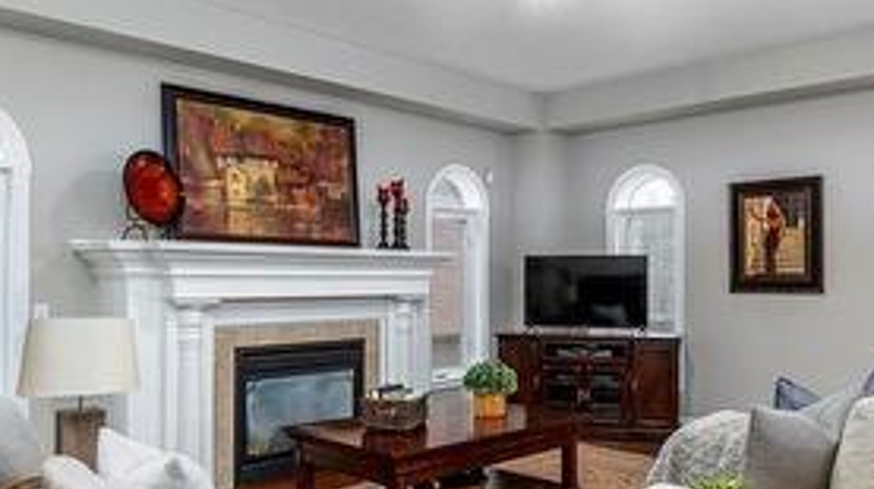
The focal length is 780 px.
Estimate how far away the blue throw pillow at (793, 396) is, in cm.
300.8
